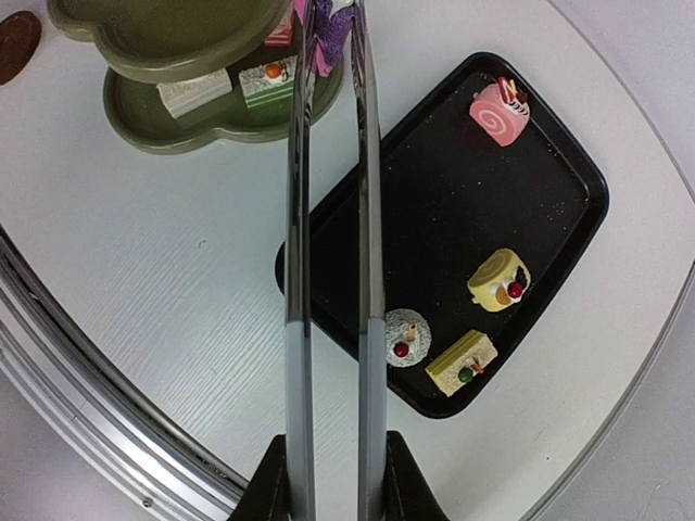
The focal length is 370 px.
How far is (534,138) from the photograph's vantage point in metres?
0.37

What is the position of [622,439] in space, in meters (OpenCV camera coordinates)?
(0.406, 0.255, 0.387)

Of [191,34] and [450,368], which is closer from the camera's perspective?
[191,34]

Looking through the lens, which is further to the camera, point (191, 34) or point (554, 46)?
point (554, 46)

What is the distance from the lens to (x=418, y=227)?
1.173ft

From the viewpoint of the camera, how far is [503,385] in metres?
0.37

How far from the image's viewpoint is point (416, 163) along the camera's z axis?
357mm

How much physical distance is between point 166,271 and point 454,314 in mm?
286

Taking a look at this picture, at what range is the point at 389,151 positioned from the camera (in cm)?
34.8

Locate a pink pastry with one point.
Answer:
(326, 33)

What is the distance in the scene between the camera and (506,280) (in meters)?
0.32

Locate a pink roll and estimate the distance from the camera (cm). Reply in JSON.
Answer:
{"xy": [498, 109], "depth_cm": 32.2}

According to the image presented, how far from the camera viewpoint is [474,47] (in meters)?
0.36

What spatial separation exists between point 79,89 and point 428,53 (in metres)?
0.39

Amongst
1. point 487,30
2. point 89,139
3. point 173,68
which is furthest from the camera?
point 487,30

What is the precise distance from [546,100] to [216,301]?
436mm

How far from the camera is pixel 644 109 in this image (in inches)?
15.74

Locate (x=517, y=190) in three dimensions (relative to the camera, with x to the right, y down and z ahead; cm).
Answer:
(19.3, -7.7, 37.0)

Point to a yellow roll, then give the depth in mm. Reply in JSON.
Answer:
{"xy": [498, 279], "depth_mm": 319}

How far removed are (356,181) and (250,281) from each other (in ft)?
0.44
